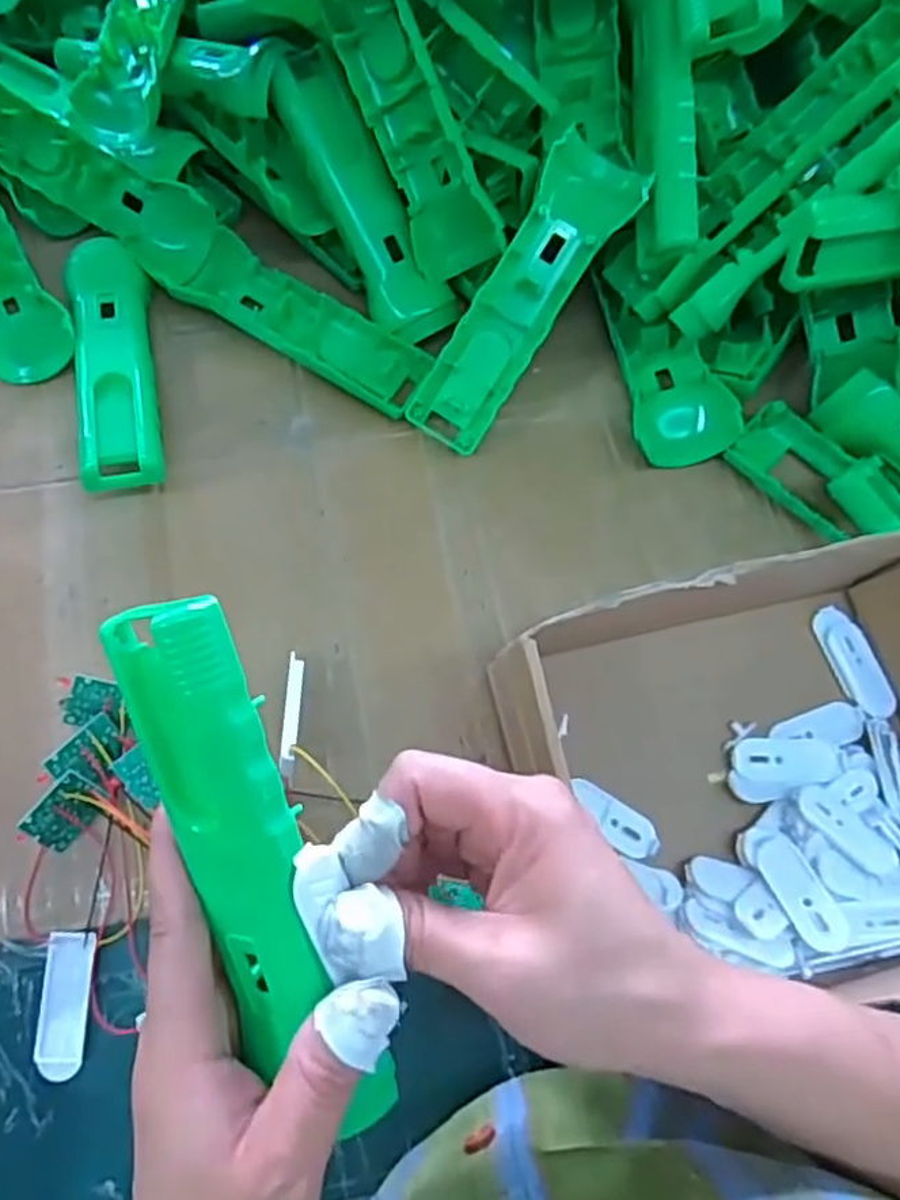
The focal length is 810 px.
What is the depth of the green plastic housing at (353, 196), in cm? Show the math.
Edge pixels: (283, 53), (427, 336)
True size ≈ 17.4 cm
Apparent size = √((427 - 283)² + (336 - 53)²) = 318 px
Depth = focal length × true size / apparent size = 810 × 17.4 / 318 = 44.3 cm
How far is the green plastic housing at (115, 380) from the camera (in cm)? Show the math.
Edge pixels: (104, 237), (123, 489)
True size ≈ 13.8 cm
Apparent size = √((123 - 104)² + (489 - 237)²) = 253 px
Depth = focal length × true size / apparent size = 810 × 13.8 / 253 = 44.2 cm
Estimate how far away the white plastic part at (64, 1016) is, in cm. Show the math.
Edge pixels: (74, 931), (54, 1083)
True size ≈ 6.7 cm
Apparent size = √((74 - 54)² + (1083 - 931)²) = 153 px
Depth = focal length × true size / apparent size = 810 × 6.7 / 153 = 35.5 cm
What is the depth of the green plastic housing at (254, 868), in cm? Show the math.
Edge pixels: (147, 603), (347, 1140)
True size ≈ 16.4 cm
Apparent size = √((347 - 147)² + (1140 - 603)²) = 573 px
Depth = focal length × true size / apparent size = 810 × 16.4 / 573 = 23.2 cm
